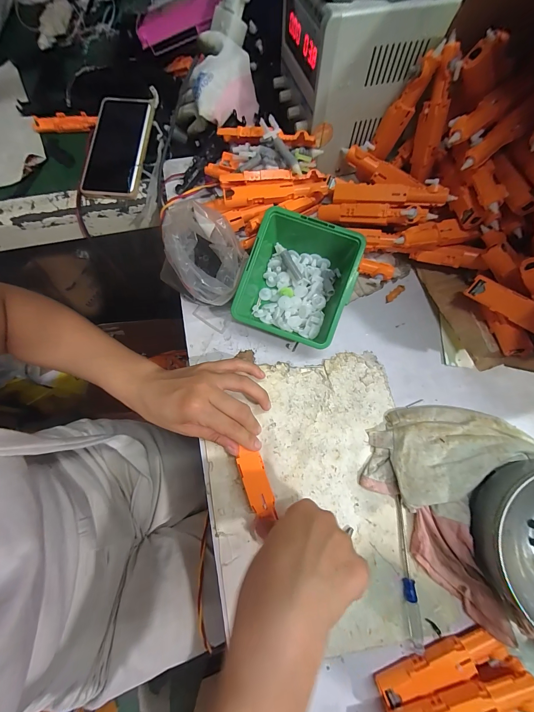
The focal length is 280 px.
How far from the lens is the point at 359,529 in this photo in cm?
28.0

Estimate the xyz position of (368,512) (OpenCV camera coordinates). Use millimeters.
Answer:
(103, 159, 284)

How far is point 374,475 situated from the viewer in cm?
28.6

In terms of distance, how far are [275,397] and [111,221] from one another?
1.170 ft

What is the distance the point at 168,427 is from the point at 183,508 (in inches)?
7.37

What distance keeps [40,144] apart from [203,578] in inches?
26.02

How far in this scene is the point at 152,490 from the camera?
388mm

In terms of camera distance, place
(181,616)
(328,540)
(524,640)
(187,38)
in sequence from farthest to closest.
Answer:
1. (187,38)
2. (181,616)
3. (524,640)
4. (328,540)

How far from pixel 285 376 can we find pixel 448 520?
20.5 cm

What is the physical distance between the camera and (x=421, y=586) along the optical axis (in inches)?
10.46

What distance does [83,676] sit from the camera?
1.010ft

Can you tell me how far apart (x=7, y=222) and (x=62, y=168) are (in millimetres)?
119

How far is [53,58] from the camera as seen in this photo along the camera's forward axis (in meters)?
0.496

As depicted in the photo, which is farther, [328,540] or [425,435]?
[425,435]

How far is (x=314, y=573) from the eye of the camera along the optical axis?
0.579 feet

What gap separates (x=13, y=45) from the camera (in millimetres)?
501

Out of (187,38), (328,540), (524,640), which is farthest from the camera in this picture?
(187,38)

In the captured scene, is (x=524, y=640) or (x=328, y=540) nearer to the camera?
(x=328, y=540)

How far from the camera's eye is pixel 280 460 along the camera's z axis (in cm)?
29.5

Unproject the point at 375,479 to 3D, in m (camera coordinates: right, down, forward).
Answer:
(0.111, 0.126, 0.286)

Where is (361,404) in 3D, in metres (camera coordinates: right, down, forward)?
(0.105, 0.054, 0.310)

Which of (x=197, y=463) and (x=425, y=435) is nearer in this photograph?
(x=425, y=435)

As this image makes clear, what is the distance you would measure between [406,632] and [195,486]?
0.921 ft
